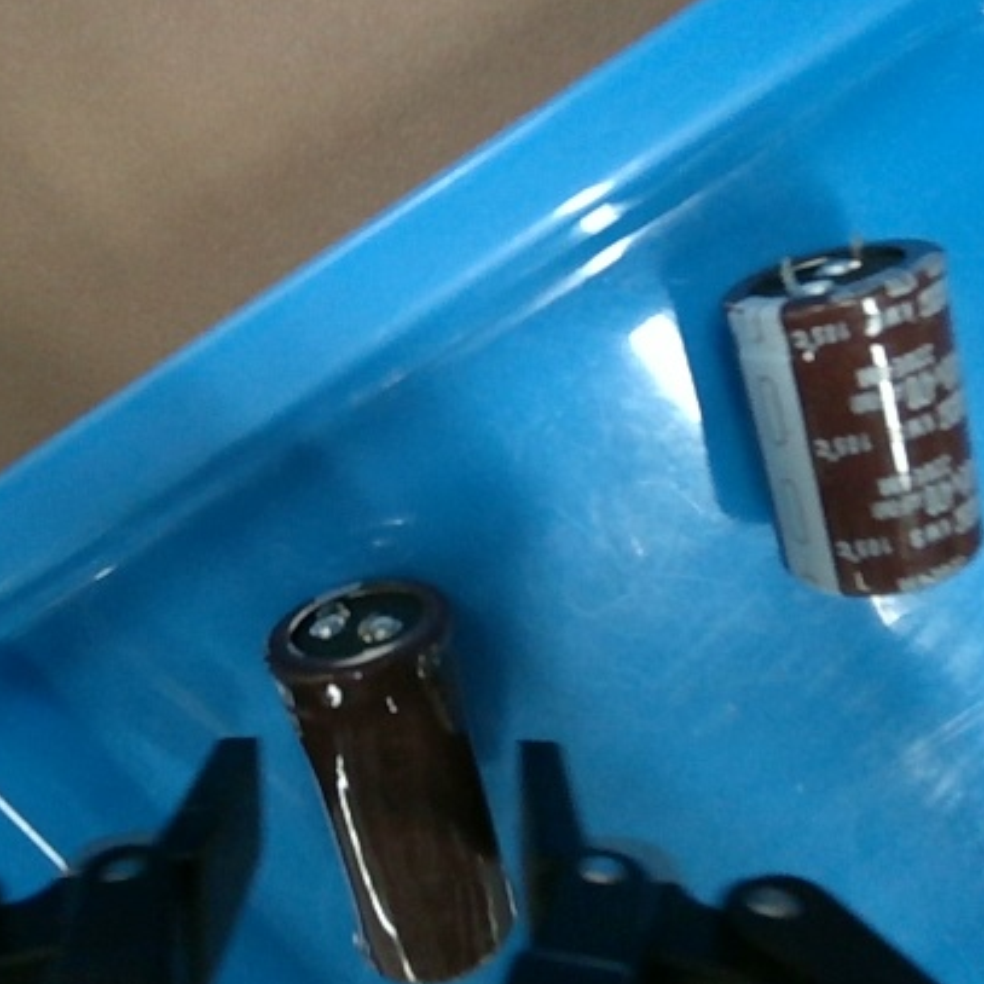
narrower than 6 centimetres, the dark brown capacitor @ 354,658? Answer yes or no. yes
If you measured the dark brown capacitor @ 354,658 with a tape, what would you get along its longest side (cm)? Don't use digits. six centimetres
